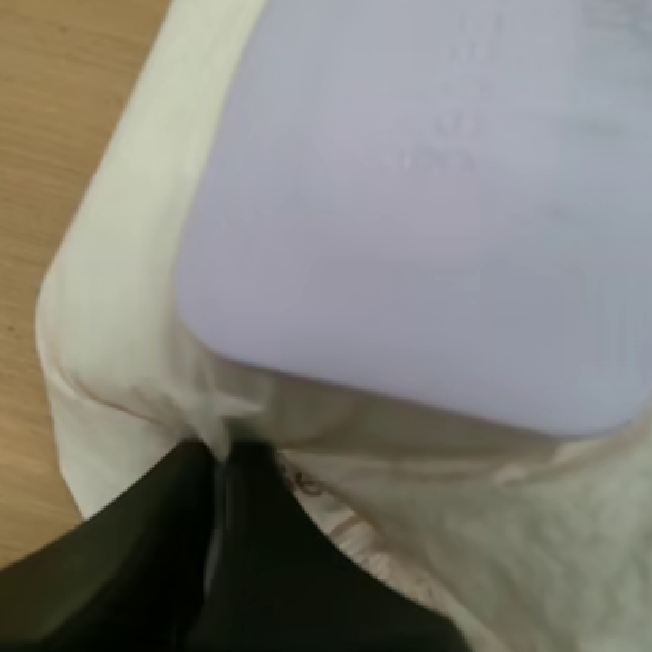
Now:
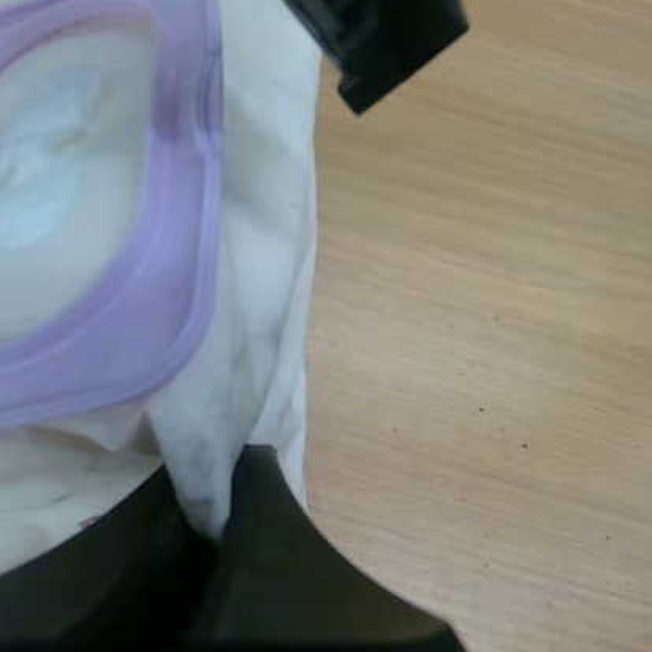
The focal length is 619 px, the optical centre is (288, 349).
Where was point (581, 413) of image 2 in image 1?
out of view
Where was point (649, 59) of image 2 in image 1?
out of view
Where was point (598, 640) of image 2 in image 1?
out of view
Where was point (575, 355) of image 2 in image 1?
out of view
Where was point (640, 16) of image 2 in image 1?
out of view
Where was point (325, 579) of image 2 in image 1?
on the gripper
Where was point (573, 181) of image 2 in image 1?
out of view
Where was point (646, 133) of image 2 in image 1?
out of view
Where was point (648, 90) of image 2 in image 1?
out of view
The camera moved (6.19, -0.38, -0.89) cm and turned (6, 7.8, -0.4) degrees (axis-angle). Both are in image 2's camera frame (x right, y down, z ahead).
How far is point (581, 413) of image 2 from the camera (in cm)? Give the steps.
In image 1: out of view, so can't triangulate
Depth by eye ≈ 19.8 cm
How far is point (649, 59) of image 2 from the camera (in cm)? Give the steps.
In image 1: out of view, so can't triangulate
Depth by eye ≈ 28.5 cm
